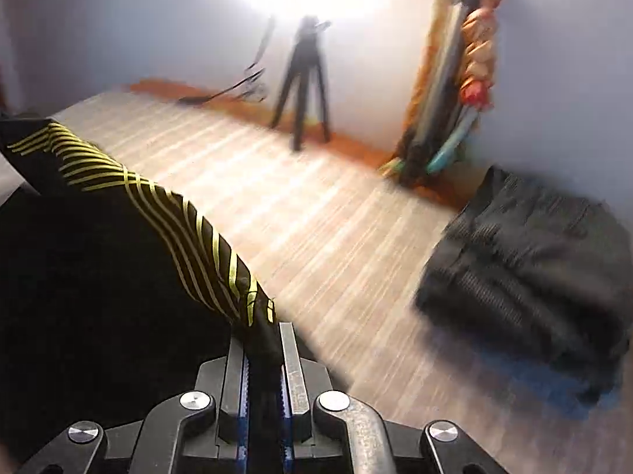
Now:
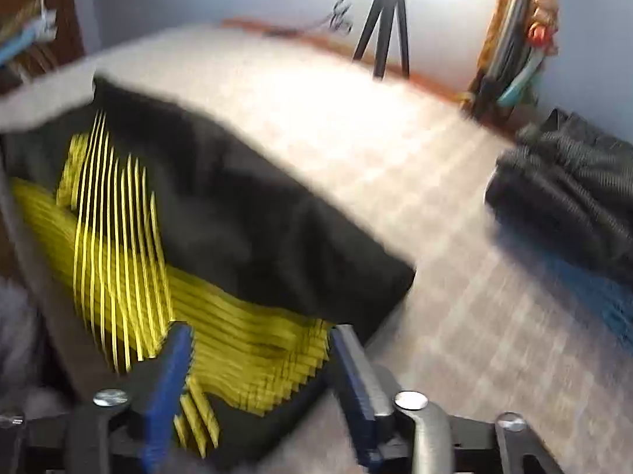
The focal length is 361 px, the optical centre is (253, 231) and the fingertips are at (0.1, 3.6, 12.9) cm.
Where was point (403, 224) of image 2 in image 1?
[324, 345]
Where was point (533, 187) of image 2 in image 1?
[466, 294]
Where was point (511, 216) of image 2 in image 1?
[443, 318]
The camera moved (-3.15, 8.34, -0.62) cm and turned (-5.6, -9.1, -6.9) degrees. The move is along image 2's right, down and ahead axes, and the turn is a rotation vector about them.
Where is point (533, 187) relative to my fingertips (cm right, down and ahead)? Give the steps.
Match in image 1: (466, 294)
Lens distortion: too large to triangulate
Depth ≈ 22.8 cm
Right of the camera ≈ 22.9 cm
Down from the camera ≈ -3.6 cm
From the fingertips = (right, down, depth) - fingertips = (22.9, -3.6, 22.8) - (0.1, 3.6, 12.9) = (22.8, -7.2, 9.9) cm
Between the fingers? no
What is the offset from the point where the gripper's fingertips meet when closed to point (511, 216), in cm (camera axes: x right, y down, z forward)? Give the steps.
Match in image 1: (443, 318)
Lens distortion: too large to triangulate
Depth ≈ 25.6 cm
Right of the camera ≈ 22.5 cm
Down from the camera ≈ -1.2 cm
From the fingertips = (right, down, depth) - fingertips = (22.5, -1.2, 25.6) - (0.1, 3.6, 12.9) = (22.4, -4.8, 12.7) cm
Between the fingers? no
